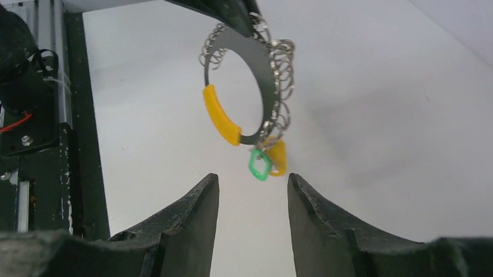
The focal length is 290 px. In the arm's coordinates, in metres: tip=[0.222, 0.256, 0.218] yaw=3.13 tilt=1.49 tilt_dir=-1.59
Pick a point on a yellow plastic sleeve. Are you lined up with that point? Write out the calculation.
Yellow plastic sleeve: pixel (220, 117)
Spot straight below the gripper: (251, 270)
Error right in the picture ≈ -0.027 m
Error up in the picture ≈ 0.100 m
Picture right, in the arm's axes = (cos(yaw), sin(yaw)) = (cos(3.13), sin(3.13)) = (-1.000, 0.012)
Picture up, in the arm's axes = (-sin(yaw), cos(yaw)) = (-0.012, -1.000)
Move = error right × picture right + error up × picture up = -0.027 × (-1.000, 0.012) + 0.100 × (-0.012, -1.000) = (0.026, -0.100) m
Target = tip + move = (0.222, 0.256) + (0.026, -0.100) = (0.248, 0.156) m
Length of the move = √(0.026² + (-0.100)²) = 0.103 m
Lined up (within 0.02 m)? 0.103 ≥ 0.02, so no
